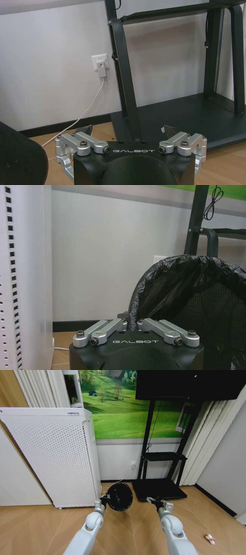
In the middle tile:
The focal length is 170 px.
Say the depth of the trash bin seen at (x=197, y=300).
Depth: 278 mm.
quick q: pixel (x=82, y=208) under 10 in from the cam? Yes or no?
no
